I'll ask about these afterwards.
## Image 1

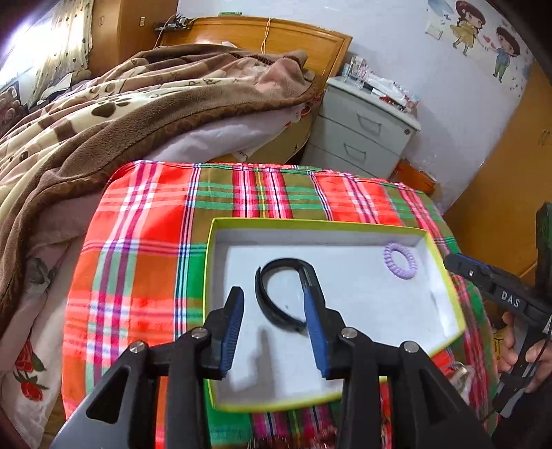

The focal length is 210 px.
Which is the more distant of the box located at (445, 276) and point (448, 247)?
point (448, 247)

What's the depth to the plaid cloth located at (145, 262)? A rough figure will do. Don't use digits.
one hundred sixty-seven millimetres

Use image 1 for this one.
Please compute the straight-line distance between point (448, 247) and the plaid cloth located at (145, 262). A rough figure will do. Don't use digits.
four hundred forty-three millimetres

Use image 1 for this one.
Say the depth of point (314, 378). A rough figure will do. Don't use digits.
one hundred forty-two millimetres

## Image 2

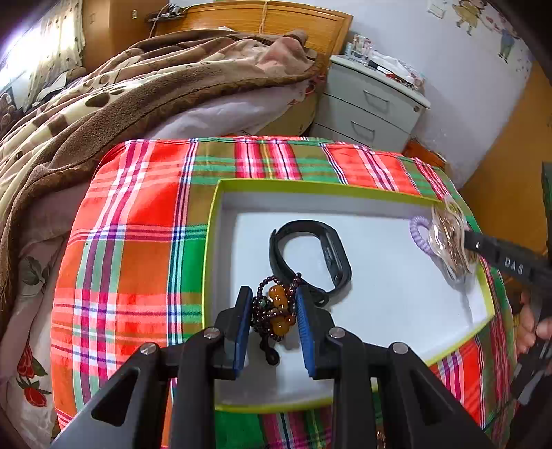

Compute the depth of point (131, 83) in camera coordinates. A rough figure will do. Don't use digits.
four hundred six millimetres

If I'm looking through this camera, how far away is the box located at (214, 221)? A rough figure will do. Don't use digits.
one hundred forty millimetres

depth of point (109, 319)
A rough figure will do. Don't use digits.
one hundred eight millimetres

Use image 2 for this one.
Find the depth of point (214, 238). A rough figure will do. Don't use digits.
one hundred thirty-five millimetres

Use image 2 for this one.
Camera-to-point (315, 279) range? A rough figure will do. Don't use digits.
one hundred fifty-two millimetres

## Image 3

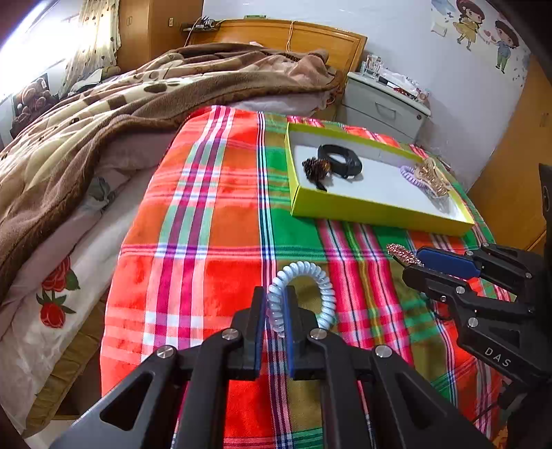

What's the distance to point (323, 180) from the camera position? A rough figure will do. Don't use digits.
two hundred thirty-four millimetres

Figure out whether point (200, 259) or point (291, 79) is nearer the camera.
point (200, 259)

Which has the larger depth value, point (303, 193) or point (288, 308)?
point (303, 193)

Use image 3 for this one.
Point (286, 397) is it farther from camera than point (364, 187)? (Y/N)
N

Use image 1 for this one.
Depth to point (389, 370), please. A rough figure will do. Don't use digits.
sixty-two millimetres

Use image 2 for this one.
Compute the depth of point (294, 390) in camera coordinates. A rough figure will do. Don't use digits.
one hundred eight millimetres

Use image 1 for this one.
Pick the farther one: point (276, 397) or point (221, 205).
point (221, 205)

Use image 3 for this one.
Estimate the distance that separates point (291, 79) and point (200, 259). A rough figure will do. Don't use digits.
six hundred seventy-nine millimetres

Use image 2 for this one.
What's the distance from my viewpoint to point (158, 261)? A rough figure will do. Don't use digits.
one hundred thirty-nine millimetres

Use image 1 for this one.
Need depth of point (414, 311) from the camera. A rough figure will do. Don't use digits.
one hundred ninety-seven millimetres

